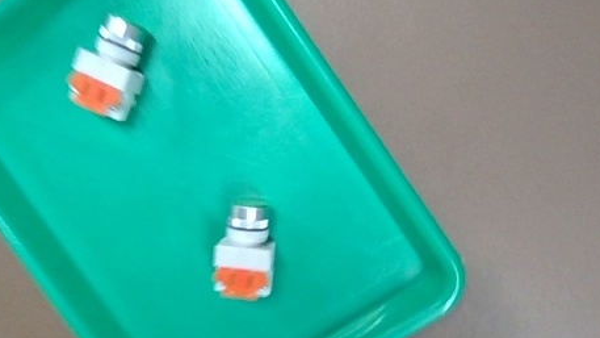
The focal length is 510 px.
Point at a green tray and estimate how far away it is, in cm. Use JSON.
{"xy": [109, 208], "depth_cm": 37.2}
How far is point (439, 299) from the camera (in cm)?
33.5
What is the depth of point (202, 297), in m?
0.375
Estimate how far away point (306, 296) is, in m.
0.365
